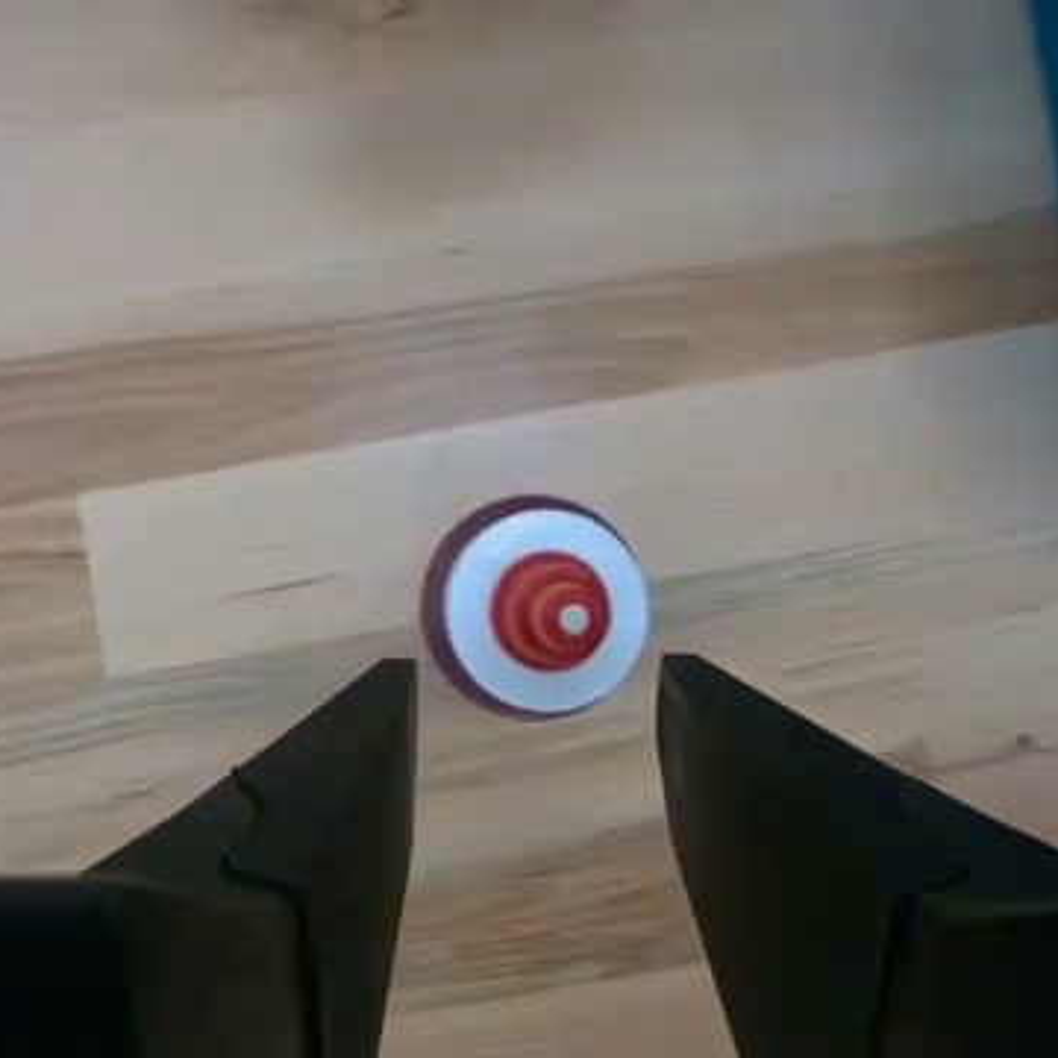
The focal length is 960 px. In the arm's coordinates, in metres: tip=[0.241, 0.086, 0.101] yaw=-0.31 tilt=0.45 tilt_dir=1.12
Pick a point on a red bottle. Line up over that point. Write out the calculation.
Red bottle: at (536, 612)
Going straight down, the gripper lands at: (533, 696)
Gap right in the picture ~ 0.001 m
Gap up in the picture ~ 0.011 m
Picture right, in the arm's axes = (cos(yaw), sin(yaw)) = (cos(-0.31), sin(-0.31)) = (0.952, -0.305)
Picture up, in the arm's axes = (-sin(yaw), cos(yaw)) = (0.305, 0.952)
Move = gap right * picture right + gap up * picture up = 0.001 * (0.952, -0.305) + 0.011 * (0.305, 0.952) = (0.004, 0.010) m
Target = tip + move = (0.241, 0.086) + (0.004, 0.010) = (0.245, 0.096) m
Length of the move = sqrt(0.004**2 + 0.010**2) = 0.011 m
Lined up to begin with (within 0.02 m)? 0.011 < 0.02, so yes
